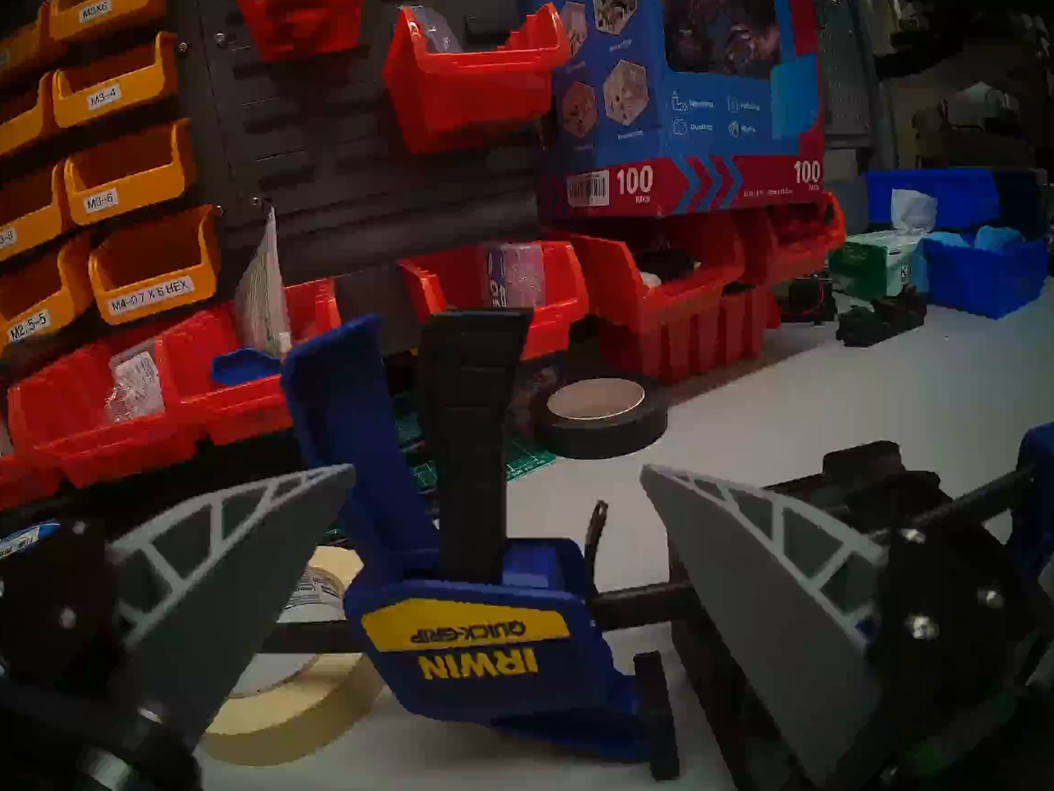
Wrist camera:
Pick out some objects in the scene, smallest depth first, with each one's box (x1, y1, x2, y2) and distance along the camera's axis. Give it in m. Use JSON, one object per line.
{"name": "beige masking tape roll", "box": [200, 547, 383, 766], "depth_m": 0.140}
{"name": "red plastic bin", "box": [156, 278, 341, 445], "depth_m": 0.239}
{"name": "red plastic bin", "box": [8, 323, 196, 488], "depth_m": 0.245}
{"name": "yellow plastic bin", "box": [53, 31, 177, 127], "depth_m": 0.259}
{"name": "red plastic bin", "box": [384, 3, 570, 153], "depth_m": 0.277}
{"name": "yellow plastic bin", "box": [64, 119, 196, 225], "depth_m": 0.321}
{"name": "black tape roll", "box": [532, 375, 668, 459], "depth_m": 0.325}
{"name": "yellow plastic bin", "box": [90, 205, 220, 325], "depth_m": 0.334}
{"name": "red plastic bin", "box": [398, 240, 589, 360], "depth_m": 0.408}

